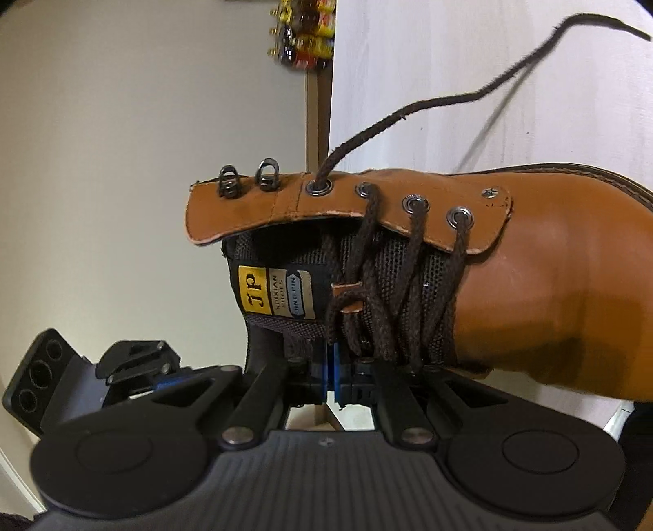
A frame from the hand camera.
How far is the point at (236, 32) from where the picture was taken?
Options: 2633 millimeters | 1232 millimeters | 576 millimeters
1232 millimeters
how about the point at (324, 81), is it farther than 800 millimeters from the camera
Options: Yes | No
Yes
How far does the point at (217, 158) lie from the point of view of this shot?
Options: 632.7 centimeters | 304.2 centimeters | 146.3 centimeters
146.3 centimeters
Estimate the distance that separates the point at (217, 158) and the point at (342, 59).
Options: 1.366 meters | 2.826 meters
1.366 meters
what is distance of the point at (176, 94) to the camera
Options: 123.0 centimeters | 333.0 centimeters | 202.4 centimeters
123.0 centimeters
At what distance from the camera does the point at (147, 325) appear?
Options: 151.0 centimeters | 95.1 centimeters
151.0 centimeters
